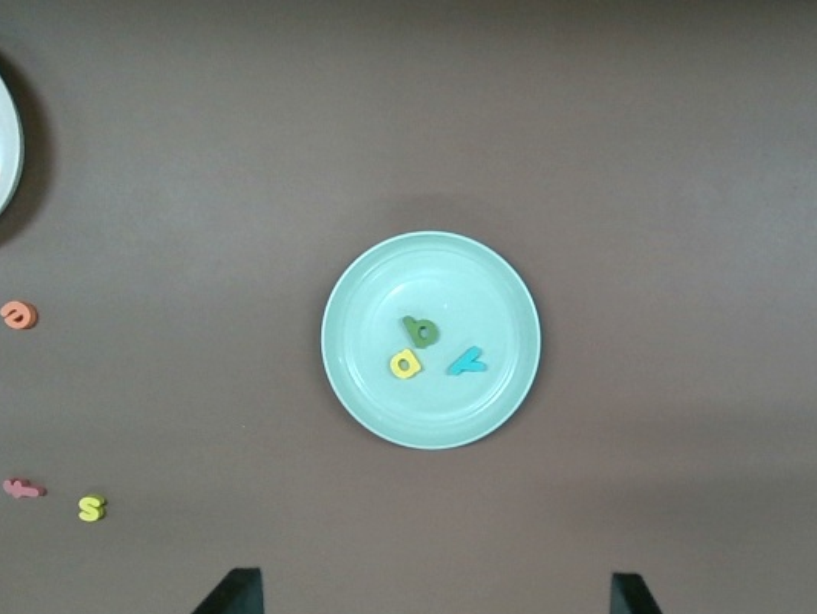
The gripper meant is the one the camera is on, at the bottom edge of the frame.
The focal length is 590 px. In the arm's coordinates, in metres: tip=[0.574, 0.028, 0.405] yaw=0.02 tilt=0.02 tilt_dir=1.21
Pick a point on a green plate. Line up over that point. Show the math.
Green plate: at (371, 307)
Where the gripper would land: (462, 391)
Offset right in the picture: about -0.084 m
Offset up in the picture: about 0.081 m
Picture right, in the arm's axes = (cos(yaw), sin(yaw)) = (cos(0.02), sin(0.02)) = (1.000, 0.020)
Picture up, in the arm's axes = (-sin(yaw), cos(yaw)) = (-0.020, 1.000)
Move = offset right * picture right + offset up * picture up = -0.084 * (1.000, 0.020) + 0.081 * (-0.020, 1.000) = (-0.086, 0.079) m
Target = tip + move = (0.574, 0.028) + (-0.086, 0.079) = (0.488, 0.107) m
Length of the move = sqrt((-0.086)^2 + 0.079^2) = 0.117 m
Lined up already (within 0.02 m)? 0.117 >= 0.02, so no
